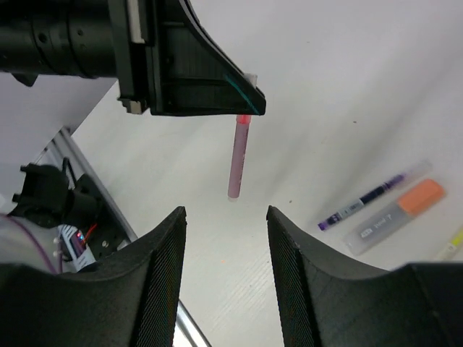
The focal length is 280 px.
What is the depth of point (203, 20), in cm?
61.0
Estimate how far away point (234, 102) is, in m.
0.214
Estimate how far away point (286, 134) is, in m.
0.417
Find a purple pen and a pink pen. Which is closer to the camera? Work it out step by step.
Purple pen: pixel (423, 166), depth: about 32.1 cm
Pink pen: pixel (243, 119), depth: about 22.5 cm
Compare the depths: 22.5 < 32.1
Closer: pink pen
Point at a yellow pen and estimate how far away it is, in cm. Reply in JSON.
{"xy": [452, 247], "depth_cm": 28.2}
